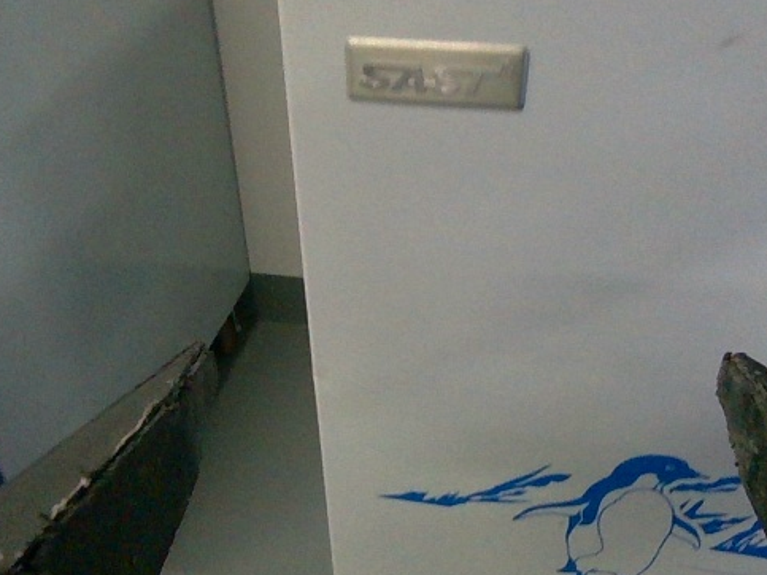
<question>Relative to the gripper, where exactly is the penguin graphic at column 628, row 529: left/right, above/below, ahead/behind?</question>
<answer>right: 12.3 cm; down: 27.1 cm; forward: 16.2 cm</answer>
